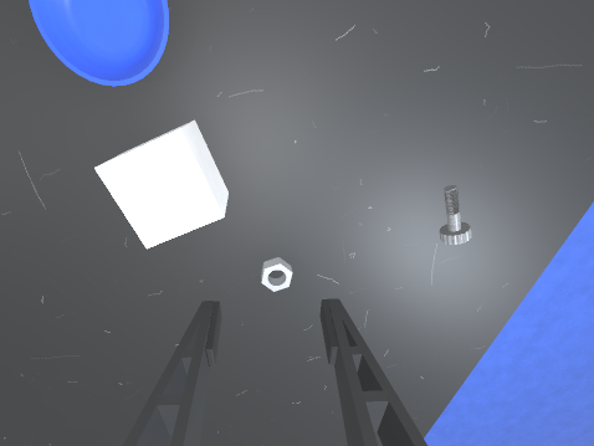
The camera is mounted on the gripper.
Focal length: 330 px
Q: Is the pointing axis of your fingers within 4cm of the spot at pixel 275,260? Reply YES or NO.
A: NO
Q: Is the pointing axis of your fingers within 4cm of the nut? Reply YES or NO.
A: NO
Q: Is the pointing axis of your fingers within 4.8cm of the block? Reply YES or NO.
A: NO
